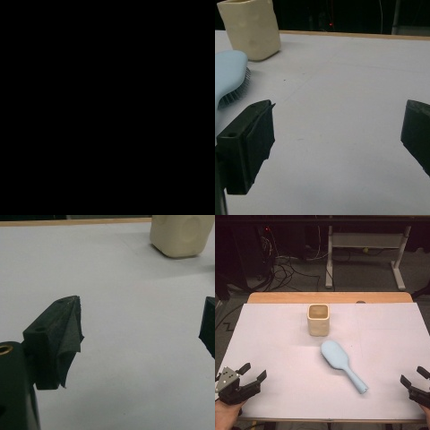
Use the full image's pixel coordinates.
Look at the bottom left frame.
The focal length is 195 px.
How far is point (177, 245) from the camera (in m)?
0.303
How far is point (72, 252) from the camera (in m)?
0.306
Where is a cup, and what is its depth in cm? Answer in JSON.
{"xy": [183, 233], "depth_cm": 29.1}
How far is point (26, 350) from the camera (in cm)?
7.4
